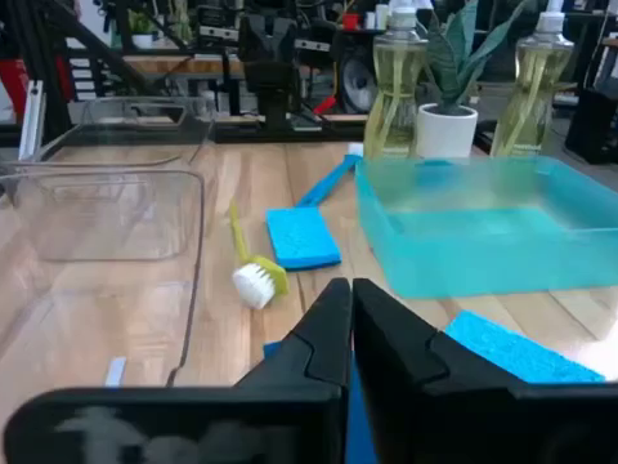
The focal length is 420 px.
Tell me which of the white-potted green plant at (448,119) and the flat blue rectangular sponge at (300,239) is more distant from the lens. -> the white-potted green plant
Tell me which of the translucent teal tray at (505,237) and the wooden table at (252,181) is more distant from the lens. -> the wooden table
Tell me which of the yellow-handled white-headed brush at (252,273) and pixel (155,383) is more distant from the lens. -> the yellow-handled white-headed brush at (252,273)
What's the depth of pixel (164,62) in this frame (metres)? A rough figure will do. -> 1.60 metres
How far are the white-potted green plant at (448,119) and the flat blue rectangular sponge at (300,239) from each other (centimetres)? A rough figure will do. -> 36 centimetres
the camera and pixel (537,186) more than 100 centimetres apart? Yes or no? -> no
